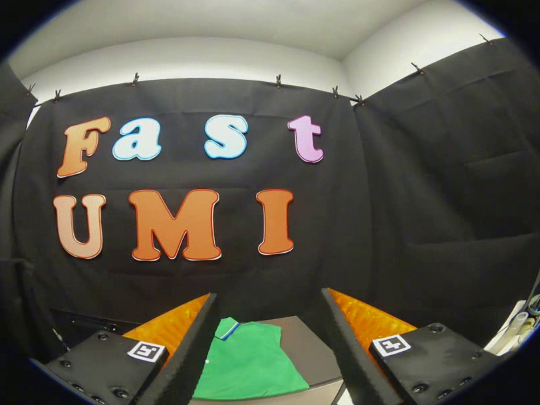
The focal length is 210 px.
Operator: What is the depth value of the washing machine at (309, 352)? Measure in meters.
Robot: The washing machine at (309, 352) sits about 0.344 meters away.
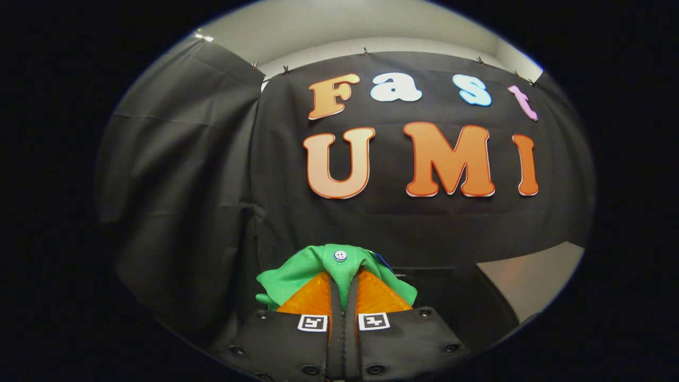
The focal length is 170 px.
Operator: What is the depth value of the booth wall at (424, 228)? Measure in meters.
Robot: The booth wall at (424, 228) sits about 0.550 meters away.
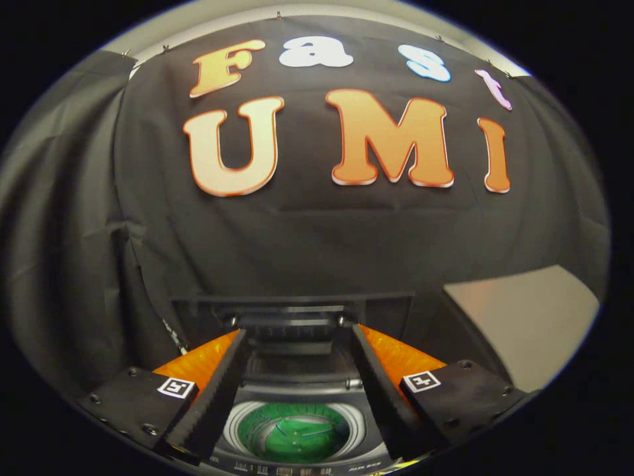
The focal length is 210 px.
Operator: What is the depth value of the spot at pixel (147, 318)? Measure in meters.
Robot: The spot at pixel (147, 318) sits about 0.513 meters away.
